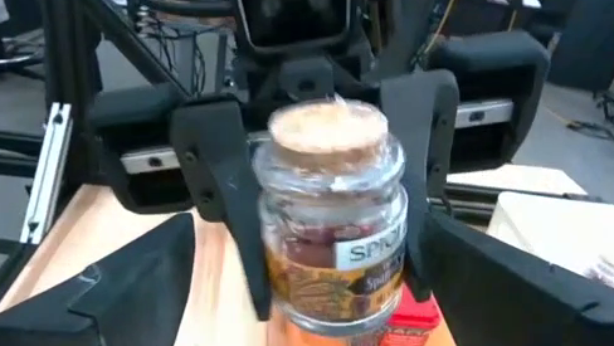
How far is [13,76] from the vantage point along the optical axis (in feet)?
8.172

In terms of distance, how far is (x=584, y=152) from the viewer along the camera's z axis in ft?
10.153

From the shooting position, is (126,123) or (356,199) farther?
(126,123)

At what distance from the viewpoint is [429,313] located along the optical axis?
307mm

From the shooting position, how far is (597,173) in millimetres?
2836

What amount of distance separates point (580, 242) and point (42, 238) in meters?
0.599

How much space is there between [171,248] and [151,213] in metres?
0.120

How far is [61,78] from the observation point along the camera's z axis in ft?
1.372

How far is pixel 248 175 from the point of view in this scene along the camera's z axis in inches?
5.66

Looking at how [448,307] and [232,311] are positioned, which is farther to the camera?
[232,311]

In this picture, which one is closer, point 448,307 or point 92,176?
point 448,307

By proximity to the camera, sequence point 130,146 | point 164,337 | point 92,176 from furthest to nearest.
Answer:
point 92,176 > point 130,146 > point 164,337

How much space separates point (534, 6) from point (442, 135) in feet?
15.208

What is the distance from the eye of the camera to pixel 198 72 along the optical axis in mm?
1523

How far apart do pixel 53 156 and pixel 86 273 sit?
0.423m

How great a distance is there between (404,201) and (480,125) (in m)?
0.098

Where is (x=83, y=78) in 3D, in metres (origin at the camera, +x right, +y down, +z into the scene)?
(-0.243, -0.103, 0.427)

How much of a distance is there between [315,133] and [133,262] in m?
0.052

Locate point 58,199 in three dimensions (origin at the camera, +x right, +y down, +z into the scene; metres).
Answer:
(-0.280, 0.030, 0.443)

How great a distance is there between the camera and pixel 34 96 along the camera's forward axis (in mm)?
2325

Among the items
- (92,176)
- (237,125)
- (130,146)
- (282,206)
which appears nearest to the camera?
(282,206)

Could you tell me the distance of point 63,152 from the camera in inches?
16.95

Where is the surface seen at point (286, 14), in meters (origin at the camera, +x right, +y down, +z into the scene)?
(-0.008, -0.062, 0.159)
